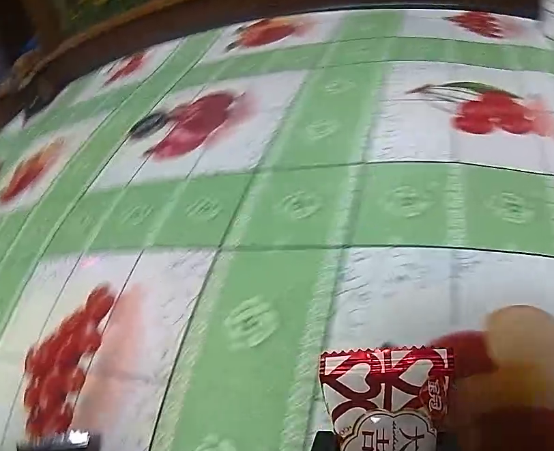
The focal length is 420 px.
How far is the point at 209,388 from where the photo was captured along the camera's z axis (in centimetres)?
14.5

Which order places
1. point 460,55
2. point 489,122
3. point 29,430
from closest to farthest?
point 29,430 → point 489,122 → point 460,55

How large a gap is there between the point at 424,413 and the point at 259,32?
424mm

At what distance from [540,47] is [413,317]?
306mm

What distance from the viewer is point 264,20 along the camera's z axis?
45.8 cm

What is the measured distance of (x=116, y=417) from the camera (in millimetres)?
148

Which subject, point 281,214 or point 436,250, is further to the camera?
point 281,214

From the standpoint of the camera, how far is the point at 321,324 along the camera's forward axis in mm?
151

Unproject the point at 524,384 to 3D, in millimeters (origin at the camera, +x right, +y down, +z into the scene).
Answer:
(79, 49, 111)

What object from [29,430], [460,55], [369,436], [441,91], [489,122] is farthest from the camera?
[460,55]

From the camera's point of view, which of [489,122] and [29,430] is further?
[489,122]

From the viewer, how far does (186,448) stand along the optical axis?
5.14 inches

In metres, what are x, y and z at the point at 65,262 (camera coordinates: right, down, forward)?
(-0.129, 0.013, 0.233)

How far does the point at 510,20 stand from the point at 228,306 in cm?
39.9

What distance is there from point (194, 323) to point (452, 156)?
148mm

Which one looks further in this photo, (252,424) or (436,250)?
(436,250)

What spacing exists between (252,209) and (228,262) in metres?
0.034

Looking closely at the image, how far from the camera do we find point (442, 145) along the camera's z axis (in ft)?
0.690

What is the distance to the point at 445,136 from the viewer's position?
21.6cm

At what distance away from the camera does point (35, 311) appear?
21.1 centimetres

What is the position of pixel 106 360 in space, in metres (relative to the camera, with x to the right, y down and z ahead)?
(-0.078, 0.053, 0.169)

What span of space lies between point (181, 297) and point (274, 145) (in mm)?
110

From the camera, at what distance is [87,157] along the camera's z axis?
1.081ft
